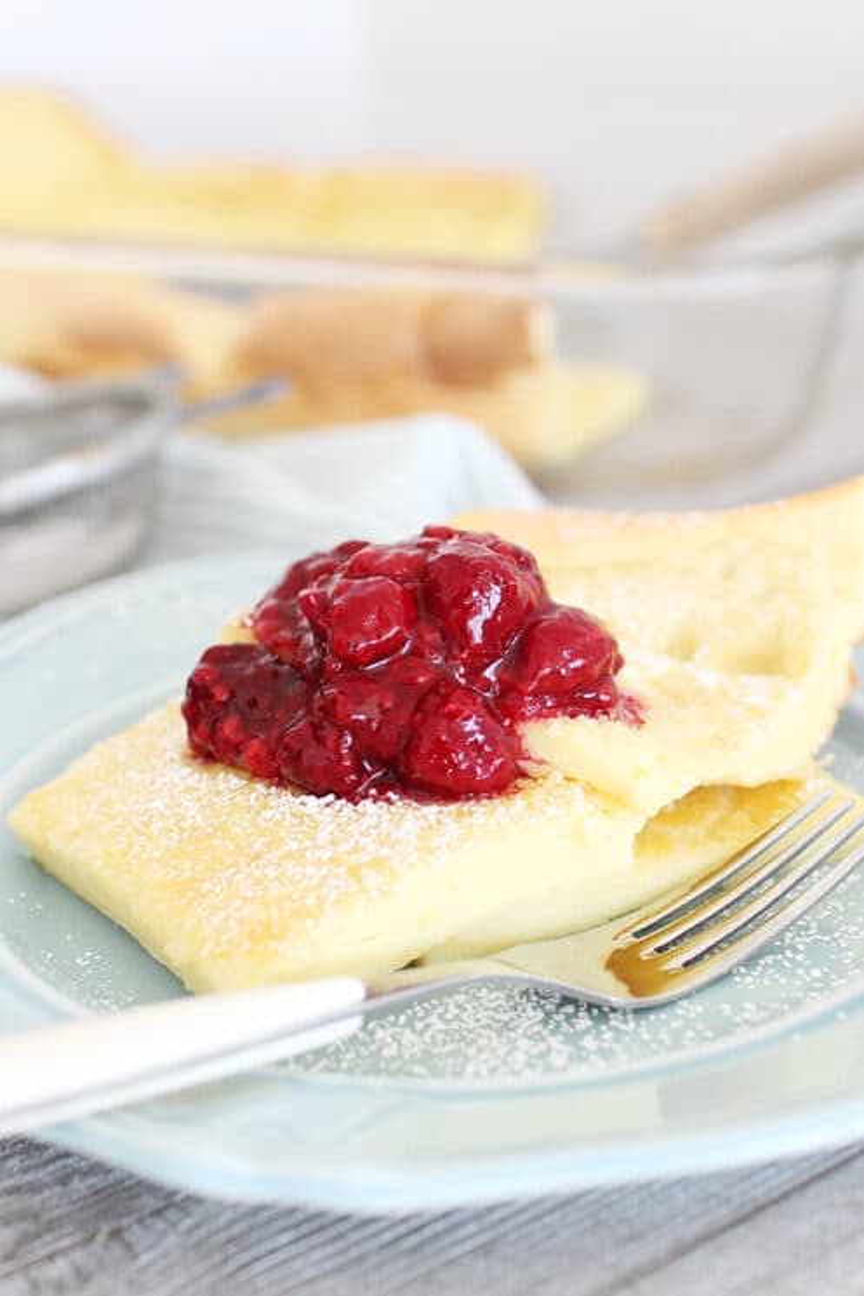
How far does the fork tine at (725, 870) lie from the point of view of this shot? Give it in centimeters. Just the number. 36.1
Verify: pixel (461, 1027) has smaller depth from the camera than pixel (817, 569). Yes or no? Yes.
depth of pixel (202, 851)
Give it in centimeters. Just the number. 34.9
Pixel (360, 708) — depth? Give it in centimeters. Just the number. 35.8
